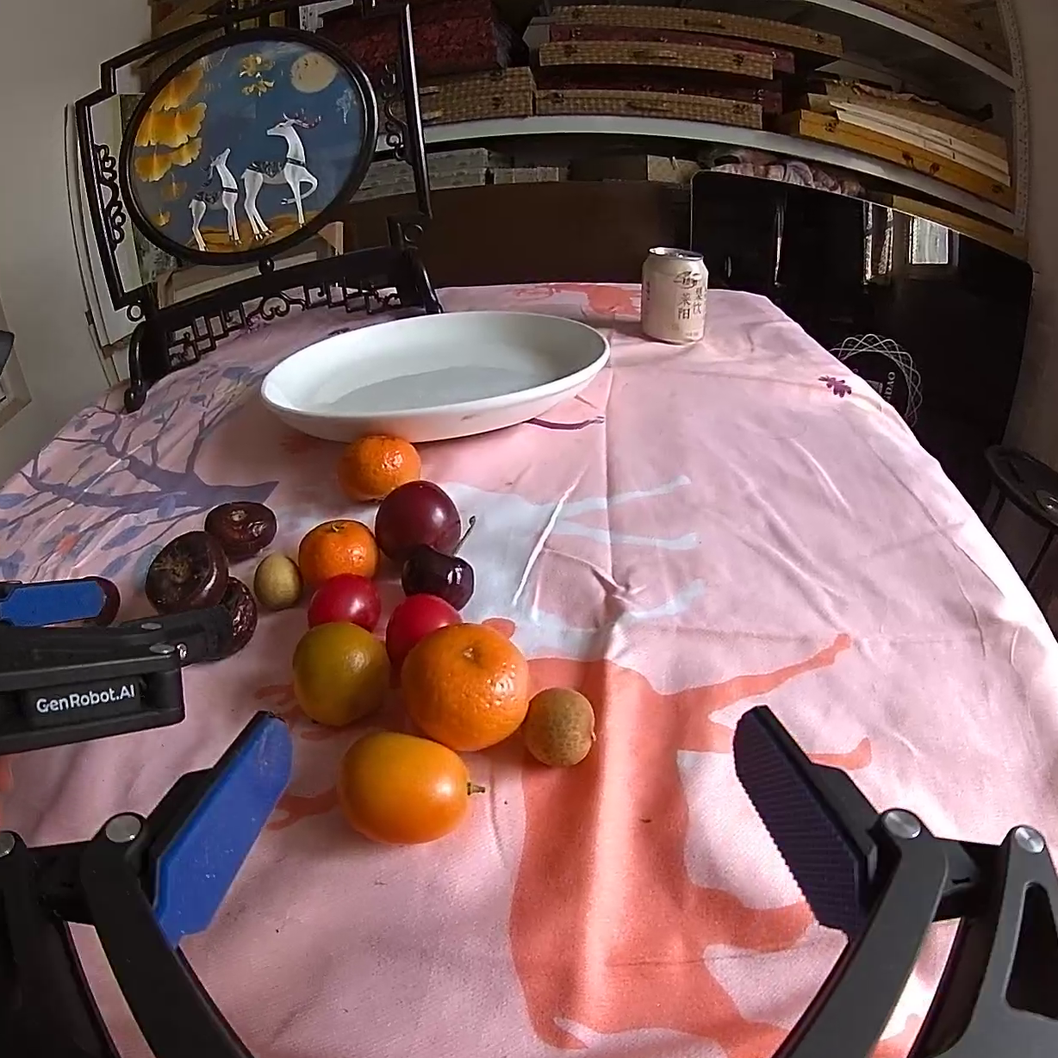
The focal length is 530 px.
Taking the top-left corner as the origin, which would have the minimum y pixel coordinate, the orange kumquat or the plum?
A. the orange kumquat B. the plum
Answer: B.
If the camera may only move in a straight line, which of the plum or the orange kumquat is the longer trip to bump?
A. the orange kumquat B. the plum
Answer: B.
